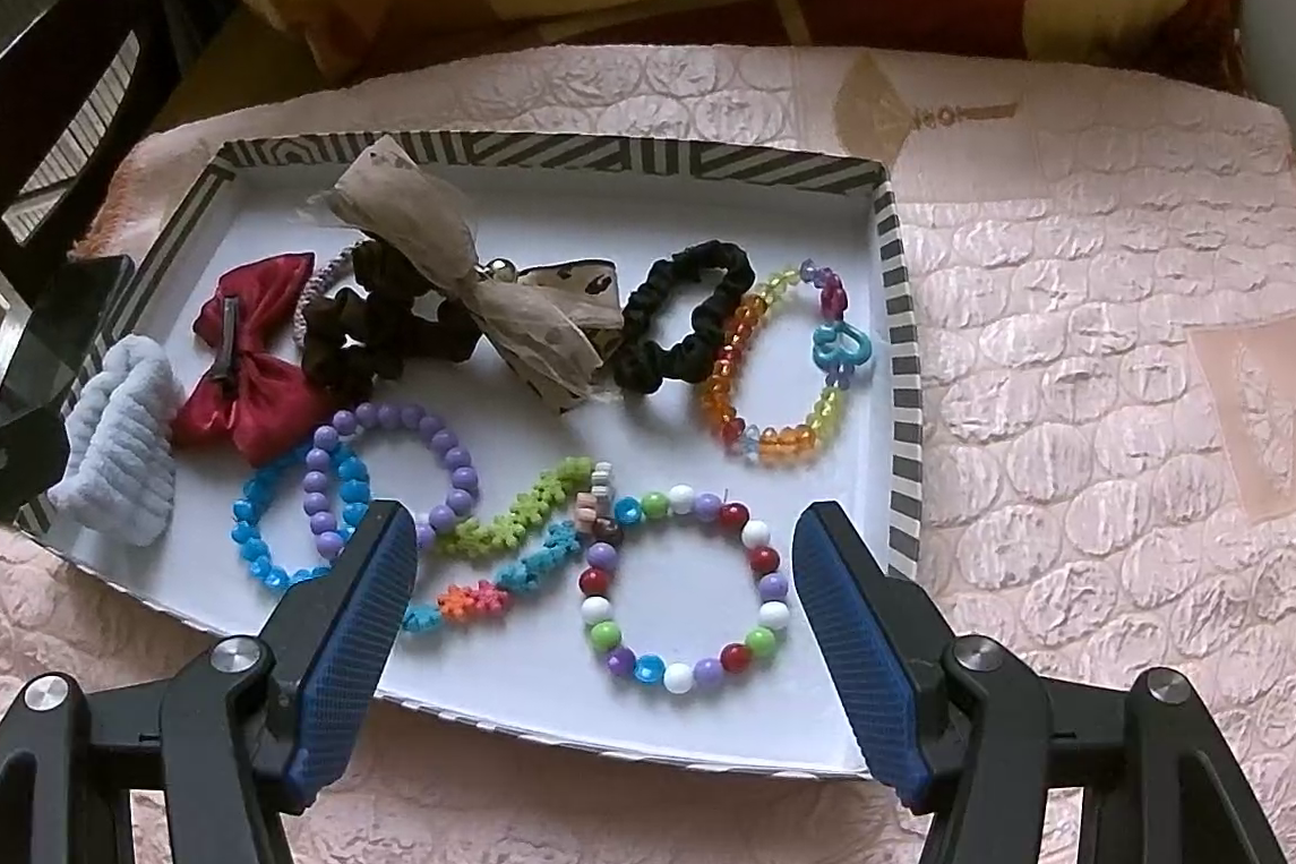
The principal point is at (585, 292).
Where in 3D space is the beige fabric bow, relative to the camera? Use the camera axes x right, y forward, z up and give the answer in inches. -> (-2.7, 8.5, 1.8)
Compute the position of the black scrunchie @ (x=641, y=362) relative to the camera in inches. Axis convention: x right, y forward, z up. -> (0.6, 9.4, -0.4)
